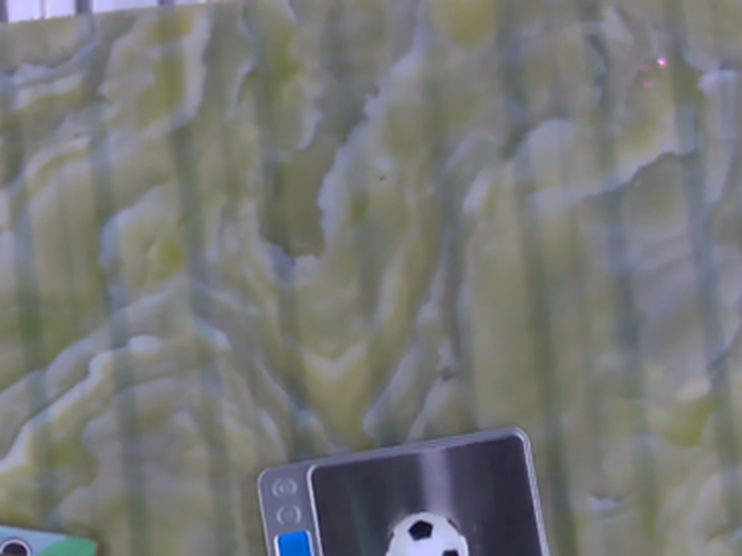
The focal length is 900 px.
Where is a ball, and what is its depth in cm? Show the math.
Pixel: (429, 553)
Opposite edges: (387, 554), (467, 554)
Apparent size = 467 - 387 = 80 px
Physical size ≈ 3.6 cm
Depth = focal length * physical size / apparent size = 900 * 3.6 / 80 = 40.5 cm
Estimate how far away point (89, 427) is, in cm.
42.5
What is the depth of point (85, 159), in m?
0.429
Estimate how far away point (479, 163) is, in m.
0.429
